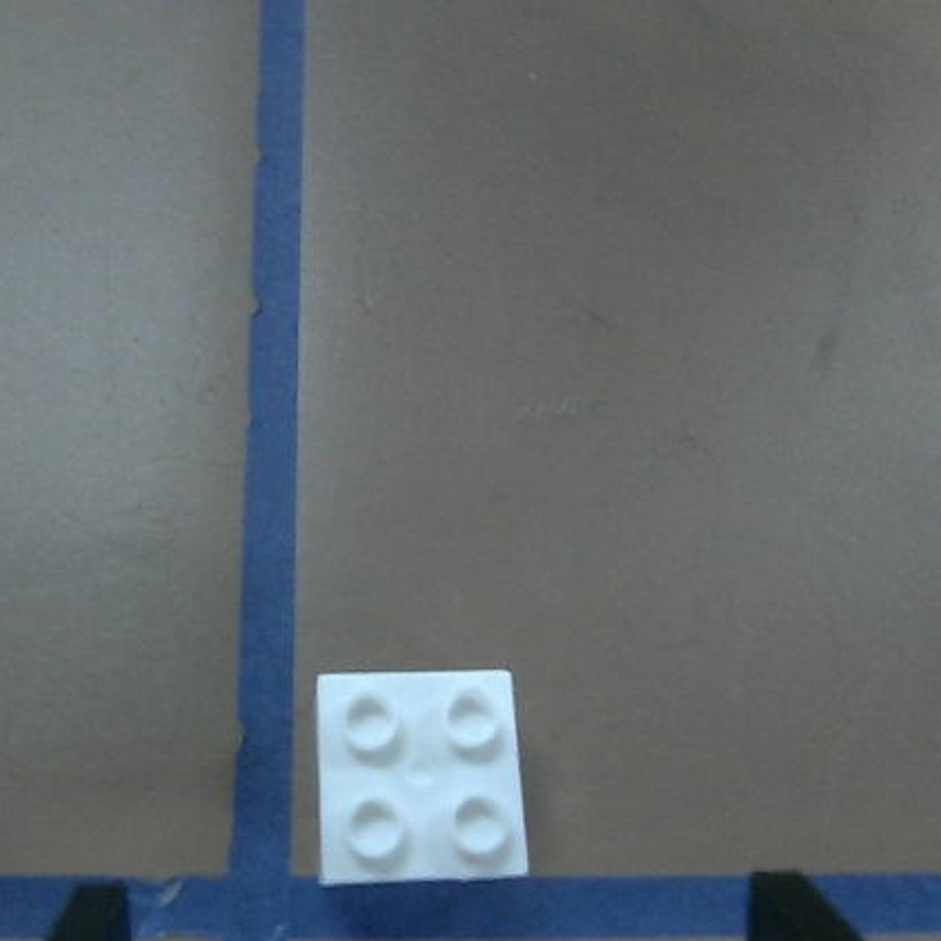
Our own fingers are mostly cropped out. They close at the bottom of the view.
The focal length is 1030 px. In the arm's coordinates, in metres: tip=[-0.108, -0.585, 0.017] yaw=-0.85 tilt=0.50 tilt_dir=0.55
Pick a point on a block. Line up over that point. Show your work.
Block: at (419, 746)
Spot straight below the gripper: (419, 909)
Gap right in the picture: about -0.002 m
Gap up in the picture: about 0.023 m
Picture right, in the arm's axes = (cos(yaw), sin(yaw)) = (cos(-0.85), sin(-0.85)) = (0.660, -0.751)
Picture up, in the arm's axes = (-sin(yaw), cos(yaw)) = (0.751, 0.660)
Move = gap right * picture right + gap up * picture up = -0.002 * (0.660, -0.751) + 0.023 * (0.751, 0.660) = (0.016, 0.017) m
Goal = tip + move = (-0.108, -0.585) + (0.016, 0.017) = (-0.092, -0.568) m
Length of the move = sqrt(0.016^2 + 0.017^2) = 0.023 m
Lined up before the move (within 0.02 m)? 0.023 >= 0.02, so no
